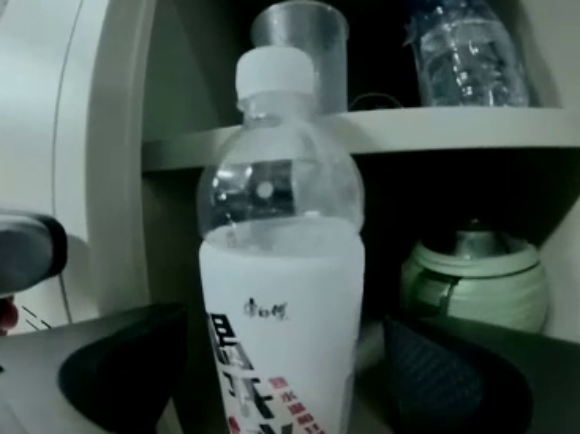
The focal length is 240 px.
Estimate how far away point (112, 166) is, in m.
0.095
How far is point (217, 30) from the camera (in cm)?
21.5
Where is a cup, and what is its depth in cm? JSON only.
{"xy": [310, 27], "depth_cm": 12.2}
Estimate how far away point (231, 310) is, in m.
0.061
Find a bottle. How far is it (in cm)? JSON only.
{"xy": [278, 201], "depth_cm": 6.2}
